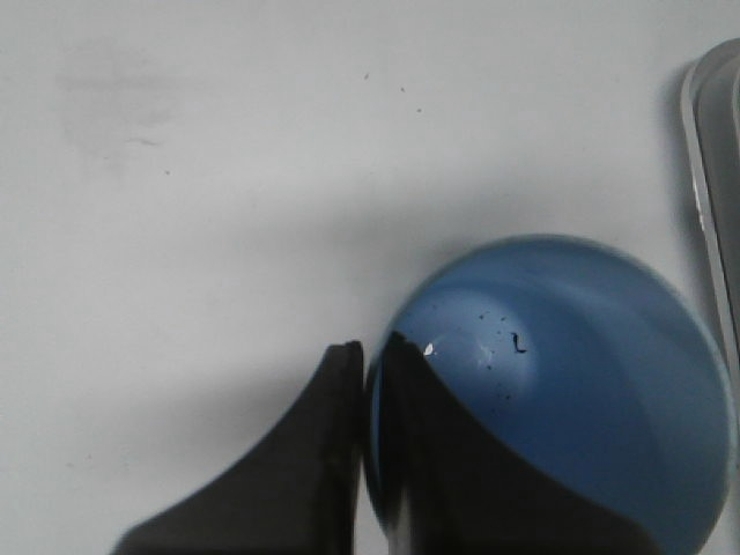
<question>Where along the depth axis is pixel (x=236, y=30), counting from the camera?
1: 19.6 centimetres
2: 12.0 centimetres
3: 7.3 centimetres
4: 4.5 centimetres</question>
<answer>1</answer>
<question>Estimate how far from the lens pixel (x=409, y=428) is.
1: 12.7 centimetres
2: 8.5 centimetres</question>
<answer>2</answer>
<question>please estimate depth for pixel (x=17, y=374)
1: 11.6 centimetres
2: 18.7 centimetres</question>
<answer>2</answer>
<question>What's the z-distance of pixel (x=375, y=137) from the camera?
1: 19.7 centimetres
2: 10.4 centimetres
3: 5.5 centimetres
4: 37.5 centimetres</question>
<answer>1</answer>
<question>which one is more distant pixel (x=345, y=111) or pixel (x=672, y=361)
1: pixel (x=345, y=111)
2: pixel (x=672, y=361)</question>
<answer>1</answer>
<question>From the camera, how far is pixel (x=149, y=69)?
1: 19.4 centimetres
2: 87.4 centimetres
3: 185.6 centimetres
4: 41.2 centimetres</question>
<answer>1</answer>
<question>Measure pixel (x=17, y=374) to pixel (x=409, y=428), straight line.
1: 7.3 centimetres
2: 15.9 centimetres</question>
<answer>2</answer>
